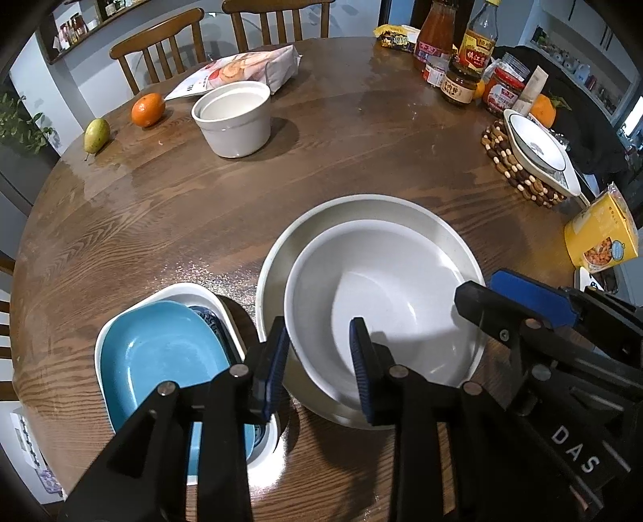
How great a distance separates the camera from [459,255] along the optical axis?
14.5 centimetres

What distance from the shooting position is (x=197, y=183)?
23.2 cm

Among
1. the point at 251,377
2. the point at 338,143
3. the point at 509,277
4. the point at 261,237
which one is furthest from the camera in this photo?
the point at 338,143

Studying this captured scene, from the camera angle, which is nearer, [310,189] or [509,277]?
[509,277]

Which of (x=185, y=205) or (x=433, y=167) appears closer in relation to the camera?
(x=185, y=205)

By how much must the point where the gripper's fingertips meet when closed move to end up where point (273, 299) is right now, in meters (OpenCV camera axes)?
(-0.027, -0.014, 0.003)

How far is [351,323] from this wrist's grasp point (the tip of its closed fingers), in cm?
2.1

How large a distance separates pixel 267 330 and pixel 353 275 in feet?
0.219

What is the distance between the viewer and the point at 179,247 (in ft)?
0.665

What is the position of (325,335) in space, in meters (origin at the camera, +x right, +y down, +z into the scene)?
(0.001, 0.042, 0.138)

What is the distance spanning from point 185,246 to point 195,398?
0.172m

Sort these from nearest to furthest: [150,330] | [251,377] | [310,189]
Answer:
[251,377] → [150,330] → [310,189]

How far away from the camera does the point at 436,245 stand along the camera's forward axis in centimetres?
15.4

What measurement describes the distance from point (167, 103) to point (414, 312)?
1.627 ft

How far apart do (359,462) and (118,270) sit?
28.5cm

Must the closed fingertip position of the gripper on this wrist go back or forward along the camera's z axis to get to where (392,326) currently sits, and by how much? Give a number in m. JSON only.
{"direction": "forward", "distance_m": 0.019}

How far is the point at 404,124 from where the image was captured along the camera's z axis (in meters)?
0.278

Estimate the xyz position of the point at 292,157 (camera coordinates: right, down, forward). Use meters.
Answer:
(-0.033, -0.113, 0.246)

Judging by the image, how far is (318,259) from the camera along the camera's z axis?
0.144 metres

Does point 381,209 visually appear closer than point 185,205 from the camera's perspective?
Yes

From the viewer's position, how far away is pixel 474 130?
0.290m

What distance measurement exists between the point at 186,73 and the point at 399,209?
561mm

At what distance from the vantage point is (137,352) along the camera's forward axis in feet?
0.496

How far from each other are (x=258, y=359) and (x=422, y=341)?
0.341 ft

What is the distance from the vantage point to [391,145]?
259 millimetres

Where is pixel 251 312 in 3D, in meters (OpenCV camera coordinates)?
(-0.056, 0.038, 0.183)

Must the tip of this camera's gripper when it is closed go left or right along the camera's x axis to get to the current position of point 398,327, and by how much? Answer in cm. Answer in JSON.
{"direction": "right", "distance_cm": 4.9}
